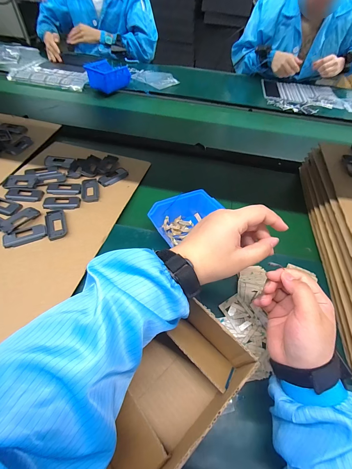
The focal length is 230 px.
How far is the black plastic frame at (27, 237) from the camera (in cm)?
45.3
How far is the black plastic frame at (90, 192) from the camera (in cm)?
54.7
